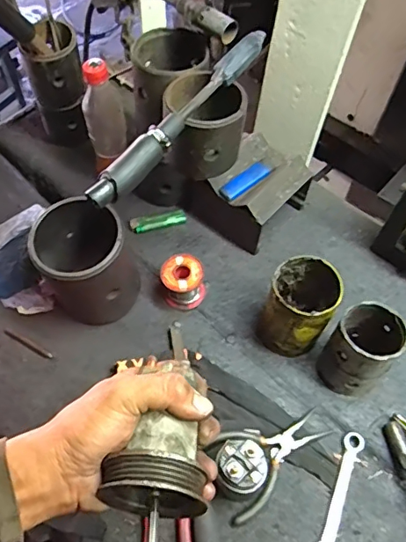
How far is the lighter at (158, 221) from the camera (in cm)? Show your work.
Opposite edges: (129, 227), (186, 215)
Physical span across the line of sight ≈ 8.3 cm
Apparent span = √((186 − 129)² + (227 − 215)²) = 58 px
Focal length ≈ 490 px
Depth = focal length × physical span / apparent span = 490 × 8.3 / 58 = 70.1 cm
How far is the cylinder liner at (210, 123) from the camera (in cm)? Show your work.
Opposite edges: (203, 70), (203, 180)
Physical span across the line of sight ≈ 12.2 cm
Apparent span = 180 − 70 = 110 px
Depth = focal length × physical span / apparent span = 490 × 12.2 / 110 = 54.3 cm
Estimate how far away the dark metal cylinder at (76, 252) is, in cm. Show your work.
Opposite edges: (62, 199), (106, 324)
Physical span across the line of sight ≈ 16.3 cm
Apparent span = √((106 − 62)² + (324 − 199)²) = 133 px
Depth = focal length × physical span / apparent span = 490 × 16.3 / 133 = 60.1 cm
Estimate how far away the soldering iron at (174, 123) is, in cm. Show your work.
Opposite edges: (94, 203), (265, 38)
Physical span across the line of sight ≈ 23.8 cm
Apparent span = √((265 − 94)² + (203 − 38)²) = 238 px
Depth = focal length × physical span / apparent span = 490 × 23.8 / 238 = 49.0 cm
